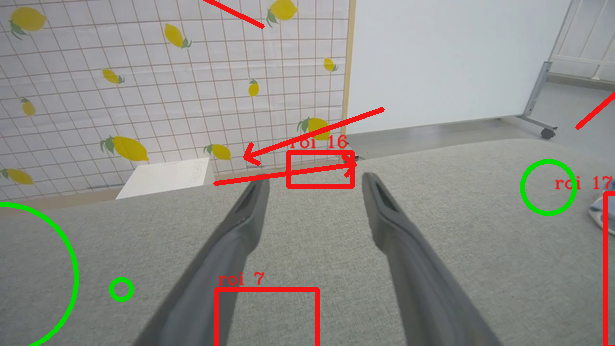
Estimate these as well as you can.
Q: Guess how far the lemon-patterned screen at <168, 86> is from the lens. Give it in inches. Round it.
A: 24 in.
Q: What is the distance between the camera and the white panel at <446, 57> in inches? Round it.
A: 37 in.
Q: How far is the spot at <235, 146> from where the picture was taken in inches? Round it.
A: 29 in.
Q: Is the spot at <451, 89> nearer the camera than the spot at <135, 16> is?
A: No.
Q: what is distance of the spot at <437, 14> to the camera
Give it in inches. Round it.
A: 33 in.
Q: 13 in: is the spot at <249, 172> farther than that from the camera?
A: Yes.
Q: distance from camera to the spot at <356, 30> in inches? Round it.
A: 31 in.
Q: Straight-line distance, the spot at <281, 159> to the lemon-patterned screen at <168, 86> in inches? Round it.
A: 15 in.
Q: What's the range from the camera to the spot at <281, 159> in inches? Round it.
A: 31 in.
